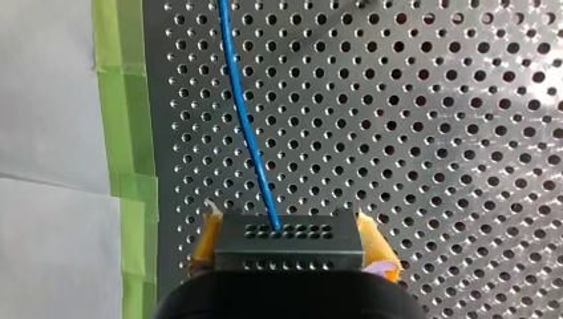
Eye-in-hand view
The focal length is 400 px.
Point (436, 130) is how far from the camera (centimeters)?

31.6cm

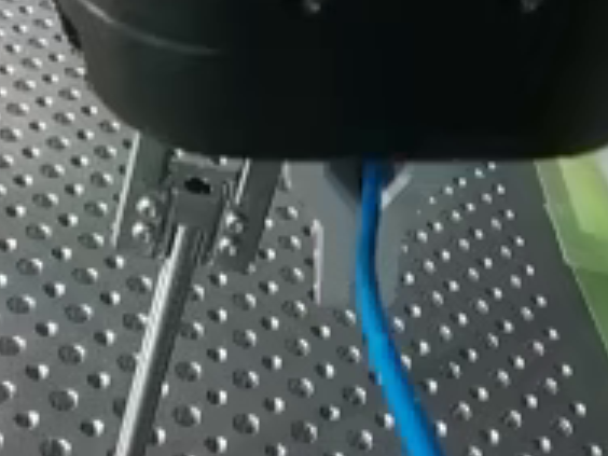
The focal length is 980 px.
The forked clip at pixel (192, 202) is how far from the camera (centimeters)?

21.0cm

